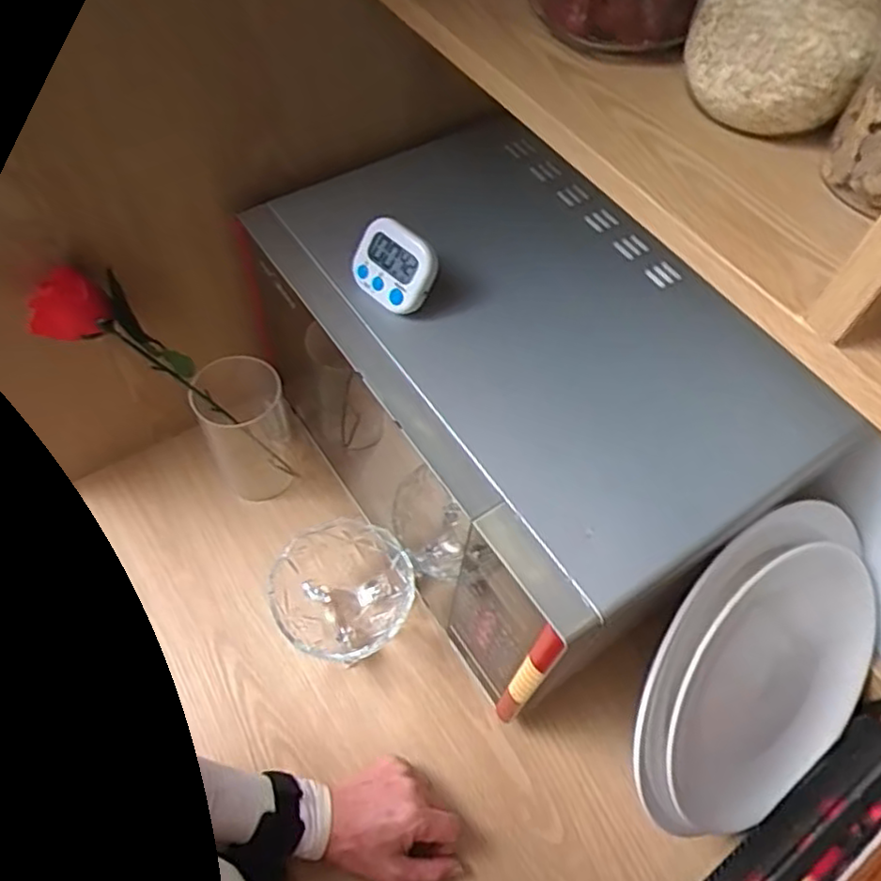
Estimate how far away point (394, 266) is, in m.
0.514
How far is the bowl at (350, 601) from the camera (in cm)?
66.0
